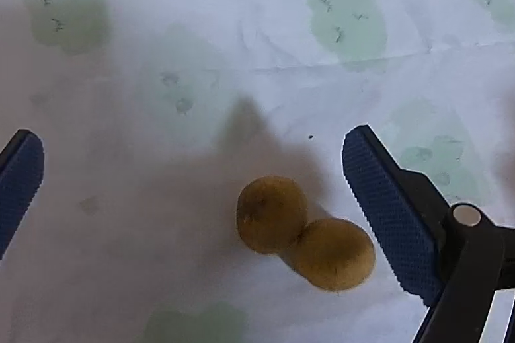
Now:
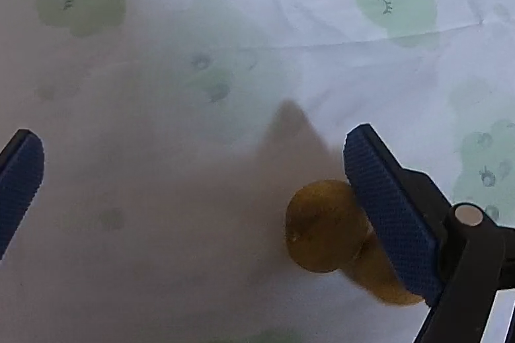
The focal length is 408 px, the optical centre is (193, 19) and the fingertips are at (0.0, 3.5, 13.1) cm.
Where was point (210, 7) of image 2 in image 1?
[182, 34]
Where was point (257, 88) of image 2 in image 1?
[217, 103]
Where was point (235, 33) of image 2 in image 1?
[201, 56]
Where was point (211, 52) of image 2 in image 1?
[179, 71]
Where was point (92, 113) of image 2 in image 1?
[78, 118]
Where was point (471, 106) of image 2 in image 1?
[413, 123]
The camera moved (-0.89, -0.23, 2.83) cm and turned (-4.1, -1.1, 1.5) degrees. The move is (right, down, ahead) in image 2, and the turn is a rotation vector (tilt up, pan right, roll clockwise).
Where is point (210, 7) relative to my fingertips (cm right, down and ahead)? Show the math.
Same point in image 1: (182, 34)
Lens distortion: small
Without the rotation = (182, 34) rotated by (4.1, 1.1, -1.5) degrees = (190, 5)
Disparity in x = 190 - 210 = -20 px
Pixels from centre = 190 - 193 = -3 px
Depth = (focal length × move right - pixels from centre × move ahead) / disparity = (408 × (-0.89) - (-3) × 2.83) / (-20) = (-363.12 - (-8.49)) / (-20) = -354.63 / (-20) = 17.7 cm
Right of the camera = (x - centre x) × depth / focal length = (210 - 193) × 17.7 / 408 = 0.7 cm
Down from the camera = (y - centre y) × depth / focal length = (7 - 19) × 17.7 / 408 = -0.5 cm
From the fingertips = (right, down, depth) - fingertips = (0.7, -0.5, 17.7) - (0.0, 3.5, 13.1) = (0.7, -4.0, 4.6) cm
Would the fingertips close on that exact spot? no
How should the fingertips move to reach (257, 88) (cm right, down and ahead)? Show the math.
Same point in image 1: (217, 103)
Lens distortion: small
Without the rotation = (217, 103) rotated by (4.1, 1.1, -1.5) degrees = (226, 72)
Disparity in x = 226 - 257 = -31 px
Pixels from centre = 226 - 193 = 33 px
Depth = (focal length × move right - pixels from centre × move ahead) / disparity = (408 × (-0.89) - 33 × 2.83) / (-31) = (-363.12 - 93.39) / (-31) = -456.51 / (-31) = 14.7 cm
Right of the camera = (x - centre x) × depth / focal length = (257 - 193) × 14.7 / 408 = 2.3 cm
Down from the camera = (y - centre y) × depth / focal length = (88 - 19) × 14.7 / 408 = 2.5 cm
From the fingertips = (right, down, depth) - fingertips = (2.3, 2.5, 14.7) - (0.0, 3.5, 13.1) = (2.3, -1.0, 1.6) cm
Would the fingertips close on that exact spot? no
